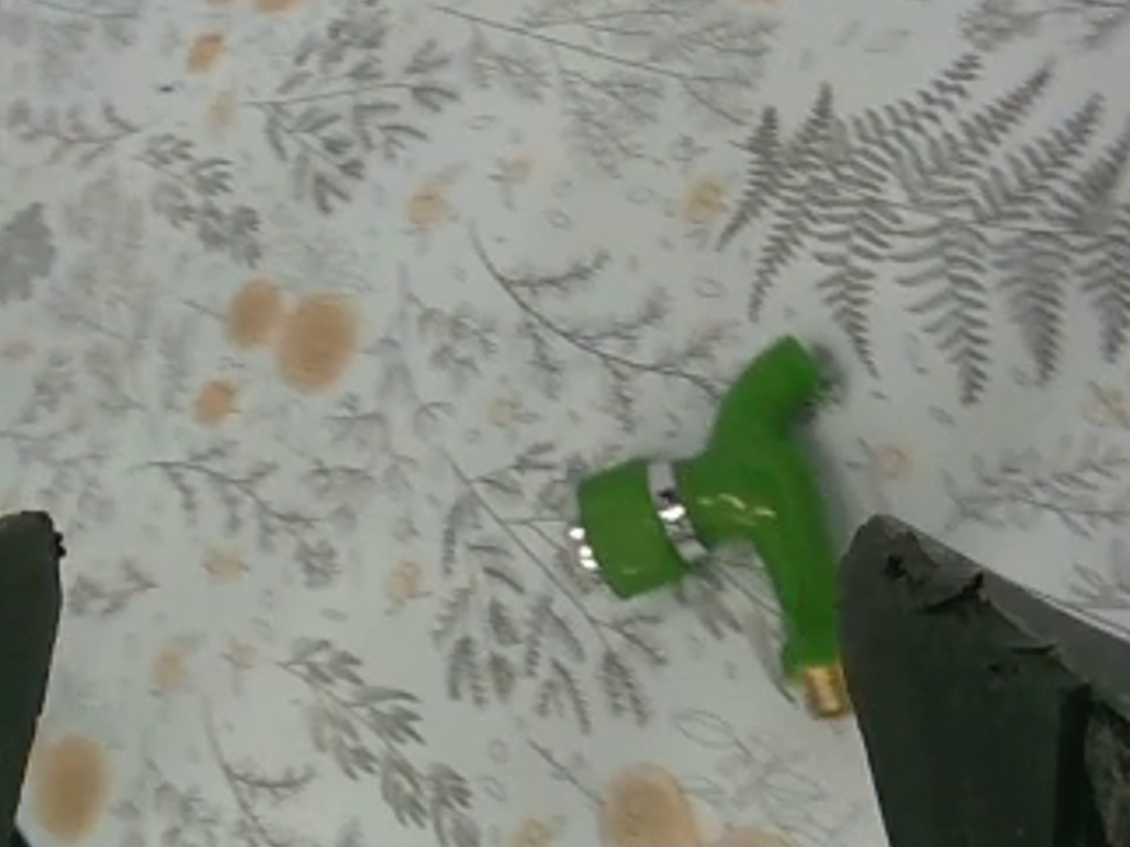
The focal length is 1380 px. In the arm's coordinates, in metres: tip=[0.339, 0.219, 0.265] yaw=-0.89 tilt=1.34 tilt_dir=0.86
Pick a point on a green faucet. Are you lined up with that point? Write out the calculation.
Green faucet: pixel (725, 505)
Going straight down, the gripper lands at: (1034, 770)
Offset right in the image ≈ -0.064 m
Offset up in the image ≈ 0.075 m
Image right, in the arm's axes = (cos(yaw), sin(yaw)) = (cos(-0.89), sin(-0.89)) = (0.629, -0.777)
Image up, in the arm's axes = (-sin(yaw), cos(yaw)) = (0.777, 0.629)
Move = offset right * image right + offset up * image up = -0.064 * (0.629, -0.777) + 0.075 * (0.777, 0.629) = (0.018, 0.097) m
Target = tip + move = (0.339, 0.219) + (0.018, 0.097) = (0.357, 0.316) m
Length of the move = sqrt(0.018^2 + 0.097^2) = 0.099 m
Lined up (within 0.02 m)? 0.099 >= 0.02, so no
